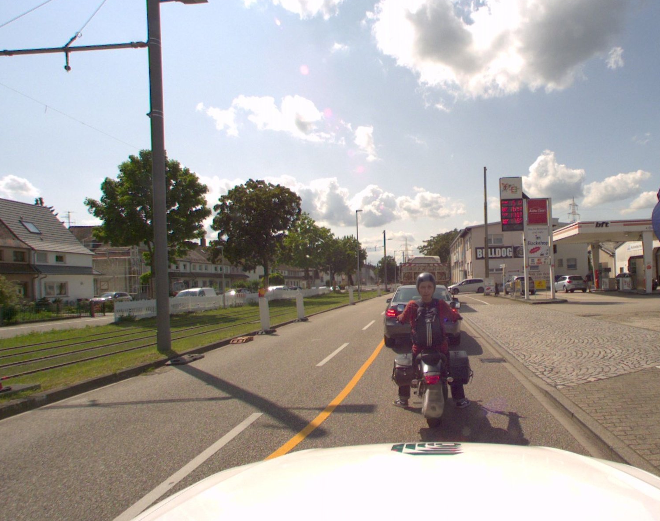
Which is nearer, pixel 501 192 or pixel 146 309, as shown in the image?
pixel 501 192

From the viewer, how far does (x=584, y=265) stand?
53102 mm

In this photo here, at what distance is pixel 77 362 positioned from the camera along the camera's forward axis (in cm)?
1101

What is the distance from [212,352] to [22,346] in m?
7.55

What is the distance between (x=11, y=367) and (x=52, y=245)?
39.3 metres

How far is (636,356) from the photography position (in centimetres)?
646

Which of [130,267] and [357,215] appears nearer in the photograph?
[357,215]

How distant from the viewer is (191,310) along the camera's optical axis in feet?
97.9

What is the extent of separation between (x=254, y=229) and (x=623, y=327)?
3473 centimetres

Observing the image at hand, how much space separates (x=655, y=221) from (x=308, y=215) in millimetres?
50783

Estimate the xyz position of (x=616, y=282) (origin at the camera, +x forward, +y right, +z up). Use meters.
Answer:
(30.01, 22.73, -1.66)

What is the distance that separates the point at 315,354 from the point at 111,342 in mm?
8803

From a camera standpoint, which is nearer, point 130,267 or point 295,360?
point 295,360

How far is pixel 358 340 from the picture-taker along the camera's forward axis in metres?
11.4

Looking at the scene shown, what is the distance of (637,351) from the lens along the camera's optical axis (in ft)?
22.1

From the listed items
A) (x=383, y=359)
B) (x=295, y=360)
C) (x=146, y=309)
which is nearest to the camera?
(x=383, y=359)

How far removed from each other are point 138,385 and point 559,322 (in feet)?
36.9

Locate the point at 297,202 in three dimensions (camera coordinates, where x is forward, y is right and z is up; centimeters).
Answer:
(4366, -271, 552)

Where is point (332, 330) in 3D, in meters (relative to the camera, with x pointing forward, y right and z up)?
(14.48, 0.21, -2.31)

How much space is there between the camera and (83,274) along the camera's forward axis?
155 feet

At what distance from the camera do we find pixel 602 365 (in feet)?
20.2

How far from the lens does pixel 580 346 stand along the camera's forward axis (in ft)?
26.3

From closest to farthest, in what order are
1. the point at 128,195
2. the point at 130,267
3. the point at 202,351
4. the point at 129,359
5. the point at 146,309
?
the point at 129,359 → the point at 202,351 → the point at 146,309 → the point at 128,195 → the point at 130,267
